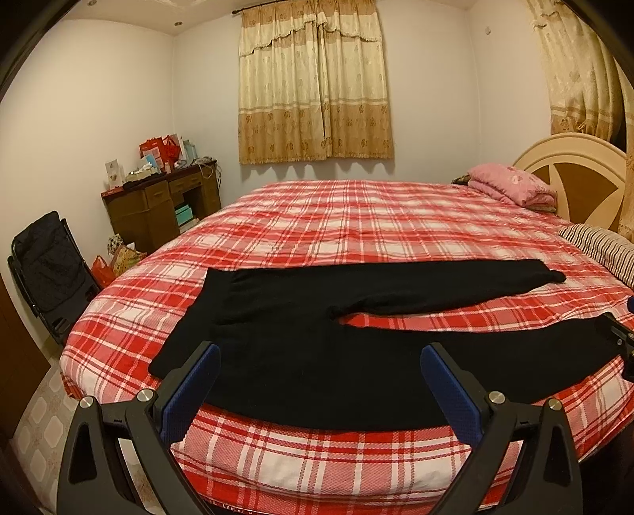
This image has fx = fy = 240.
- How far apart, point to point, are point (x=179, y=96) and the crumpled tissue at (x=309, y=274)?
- This photo doesn't show any crumpled tissue.
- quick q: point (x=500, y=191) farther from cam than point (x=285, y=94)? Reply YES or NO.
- NO.
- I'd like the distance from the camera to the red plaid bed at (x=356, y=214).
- Maybe 0.78 metres.
